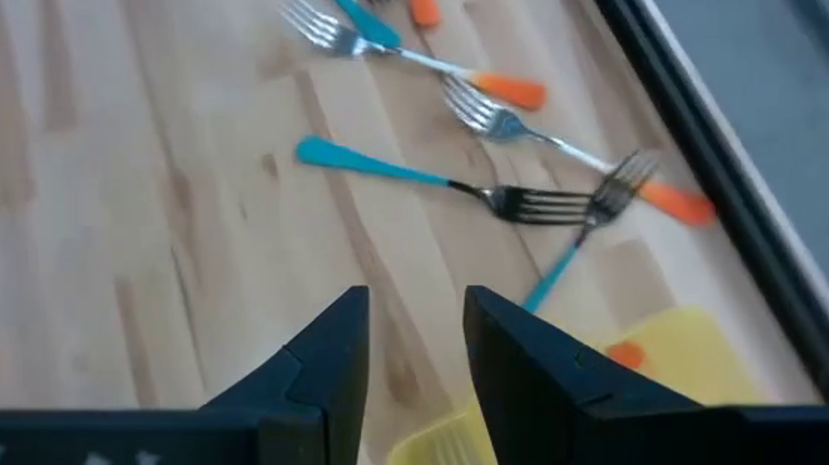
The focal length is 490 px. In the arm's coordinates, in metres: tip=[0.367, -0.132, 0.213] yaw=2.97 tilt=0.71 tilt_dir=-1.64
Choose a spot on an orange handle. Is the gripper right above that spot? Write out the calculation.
Orange handle: at (684, 204)
Going straight down, the gripper lands at: (427, 371)
Offset right in the picture ≈ 0.175 m
Offset up in the picture ≈ 0.107 m
Picture right, in the arm's axes = (cos(yaw), sin(yaw)) = (cos(2.97), sin(2.97)) = (-0.985, 0.171)
Picture up, in the arm's axes = (-sin(yaw), cos(yaw)) = (-0.171, -0.985)
Move = offset right × picture right + offset up × picture up = 0.175 × (-0.985, 0.171) + 0.107 × (-0.171, -0.985) = (-0.191, -0.075) m
Target = tip + move = (0.367, -0.132) + (-0.191, -0.075) = (0.176, -0.207) m
Distance to move = √((-0.191)² + (-0.075)²) = 0.205 m
Lined up (within 0.02 m)? 0.205 ≥ 0.02, so no
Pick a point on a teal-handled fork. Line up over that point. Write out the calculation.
Teal-handled fork: at (528, 207)
Going straight down, the gripper lands at: (427, 371)
Offset right in the picture ≈ 0.072 m
Offset up in the picture ≈ 0.108 m
Picture right, in the arm's axes = (cos(yaw), sin(yaw)) = (cos(2.97), sin(2.97)) = (-0.985, 0.171)
Picture up, in the arm's axes = (-sin(yaw), cos(yaw)) = (-0.171, -0.985)
Move = offset right × picture right + offset up × picture up = 0.072 × (-0.985, 0.171) + 0.108 × (-0.171, -0.985) = (-0.089, -0.094) m
Target = tip + move = (0.367, -0.132) + (-0.089, -0.094) = (0.278, -0.226) m
Distance to move = √((-0.089)² + (-0.094)²) = 0.129 m
Lined up to begin with (within 0.02 m)? 0.129 ≥ 0.02, so no
